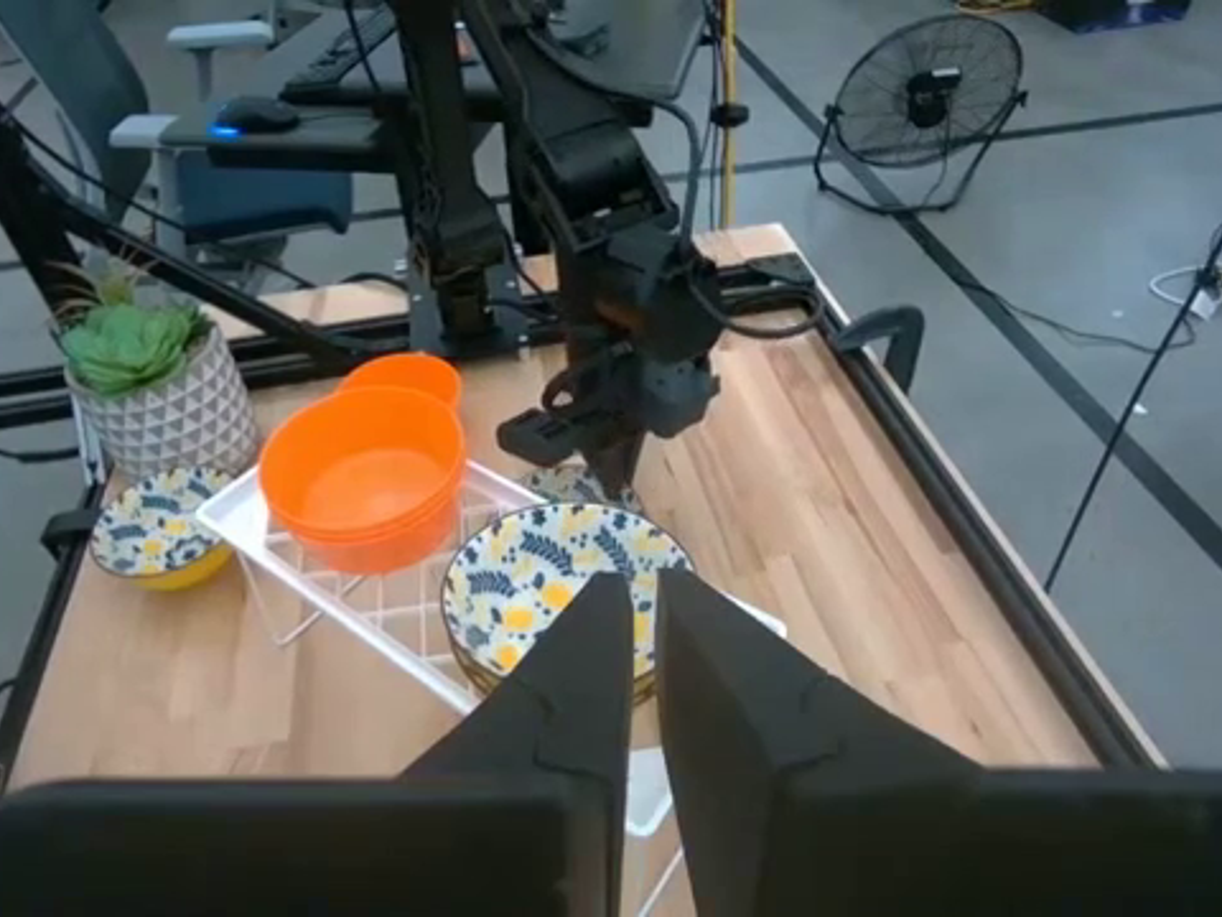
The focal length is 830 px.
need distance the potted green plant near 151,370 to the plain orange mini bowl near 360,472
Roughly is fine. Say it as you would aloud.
two hundred sixty-nine millimetres
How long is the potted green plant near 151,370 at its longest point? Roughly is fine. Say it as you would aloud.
one hundred eighty-one millimetres
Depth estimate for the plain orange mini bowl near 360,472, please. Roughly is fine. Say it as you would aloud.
five hundred twenty-four millimetres
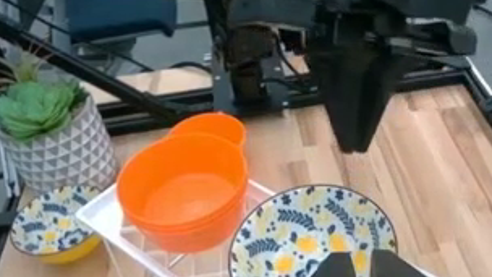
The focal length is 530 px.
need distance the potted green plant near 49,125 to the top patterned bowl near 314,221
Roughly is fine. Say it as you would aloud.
four hundred thirty-one millimetres
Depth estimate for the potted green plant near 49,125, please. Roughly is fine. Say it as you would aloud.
six hundred seventy-five millimetres
